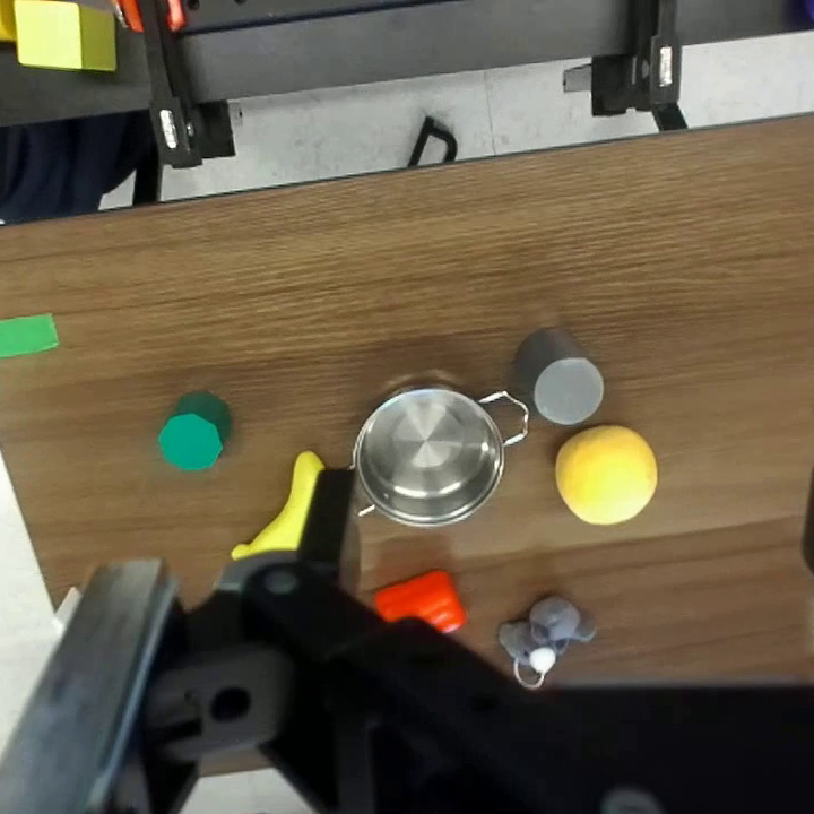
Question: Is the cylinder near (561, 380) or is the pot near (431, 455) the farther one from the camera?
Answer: I think the pot.

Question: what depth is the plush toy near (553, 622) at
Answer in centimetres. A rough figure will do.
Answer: I'd say 61 centimetres.

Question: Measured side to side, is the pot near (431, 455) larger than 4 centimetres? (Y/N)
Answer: Y

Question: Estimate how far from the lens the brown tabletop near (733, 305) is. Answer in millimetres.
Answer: Approximately 557 millimetres.

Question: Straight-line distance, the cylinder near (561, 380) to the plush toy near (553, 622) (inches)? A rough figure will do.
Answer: 8 inches

